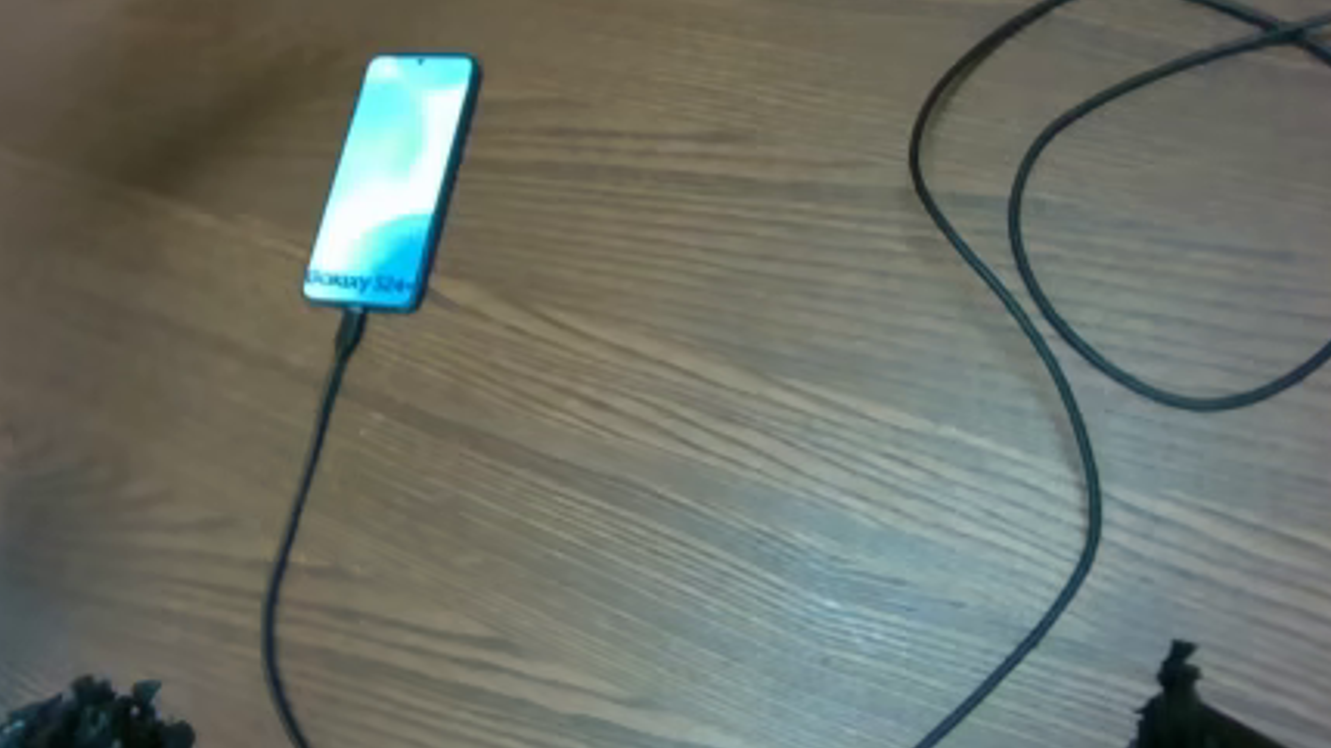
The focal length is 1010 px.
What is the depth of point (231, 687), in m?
0.526
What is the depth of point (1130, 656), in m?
0.417
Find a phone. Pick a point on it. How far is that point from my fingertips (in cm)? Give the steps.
Where the fingertips would meet: at (647, 741), depth ≈ 9.5 cm
Phone: at (420, 85), depth ≈ 59.5 cm
Forward = object depth - fingertip depth = 59.5 - 9.5 = 50.0 cm
Right of the fingertips ≈ -13.5 cm
Down from the fingertips ≈ -20.4 cm
Straight-line distance = √(forward² + right² + down²) = √(50.0² + (-13.5)² + (-20.4)²) = 55.7 cm
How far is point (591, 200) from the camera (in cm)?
55.2
